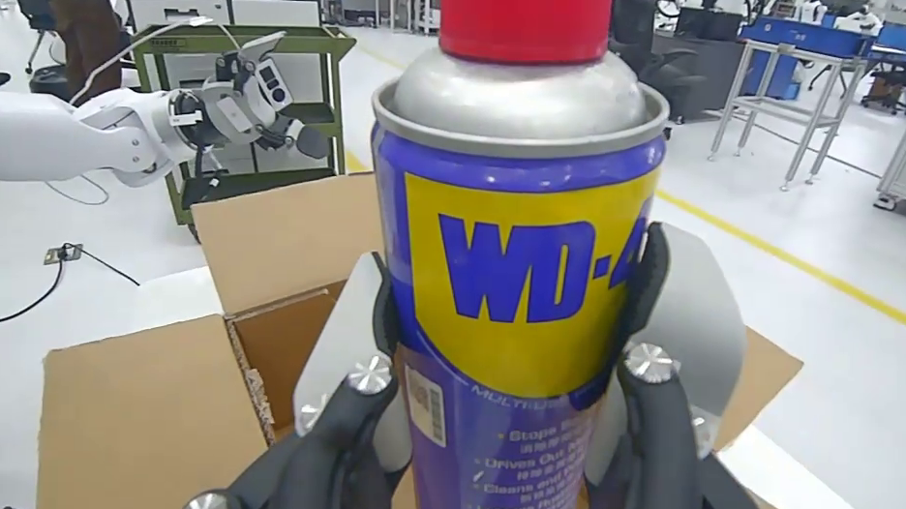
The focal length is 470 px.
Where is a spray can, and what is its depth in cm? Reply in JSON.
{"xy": [518, 143], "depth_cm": 7.7}
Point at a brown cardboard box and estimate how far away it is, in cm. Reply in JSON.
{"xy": [161, 416], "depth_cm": 28.6}
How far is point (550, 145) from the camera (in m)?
0.077
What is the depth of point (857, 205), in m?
2.813
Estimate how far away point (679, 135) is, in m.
3.647
